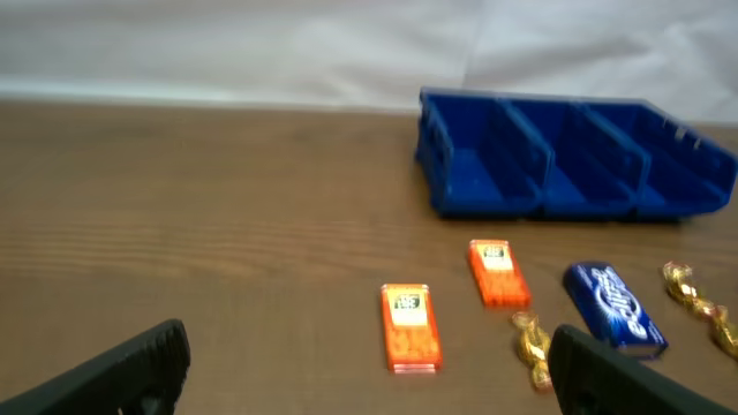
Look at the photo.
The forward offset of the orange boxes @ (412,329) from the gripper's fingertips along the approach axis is 14 centimetres.
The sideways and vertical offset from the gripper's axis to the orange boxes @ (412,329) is 3 centimetres to the right and 13 centimetres down.
